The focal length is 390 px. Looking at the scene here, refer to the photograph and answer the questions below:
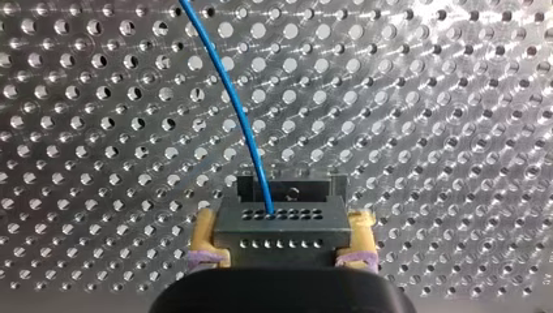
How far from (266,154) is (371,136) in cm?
7.1

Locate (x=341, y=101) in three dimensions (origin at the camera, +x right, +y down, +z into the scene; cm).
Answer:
(4.1, -4.3, 25.3)

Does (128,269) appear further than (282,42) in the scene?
Yes

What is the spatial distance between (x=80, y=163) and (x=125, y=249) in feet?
0.236

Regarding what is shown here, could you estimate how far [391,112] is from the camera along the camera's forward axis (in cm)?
25.6

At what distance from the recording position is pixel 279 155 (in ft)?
0.875

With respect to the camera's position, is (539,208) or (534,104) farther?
(539,208)

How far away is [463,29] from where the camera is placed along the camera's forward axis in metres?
0.239

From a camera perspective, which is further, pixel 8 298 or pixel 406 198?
pixel 8 298

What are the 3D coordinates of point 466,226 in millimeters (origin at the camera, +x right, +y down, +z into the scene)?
(136, 43, 285)

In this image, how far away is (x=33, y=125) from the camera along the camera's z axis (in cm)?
25.9

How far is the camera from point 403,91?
0.252 m

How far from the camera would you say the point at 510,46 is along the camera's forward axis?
0.242 meters

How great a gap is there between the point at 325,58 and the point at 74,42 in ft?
0.505

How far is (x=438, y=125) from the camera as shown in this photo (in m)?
0.261

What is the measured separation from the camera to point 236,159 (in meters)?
0.267

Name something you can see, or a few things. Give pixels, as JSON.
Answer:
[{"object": "connector", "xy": [281, 215]}]

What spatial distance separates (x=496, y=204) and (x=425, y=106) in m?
0.091
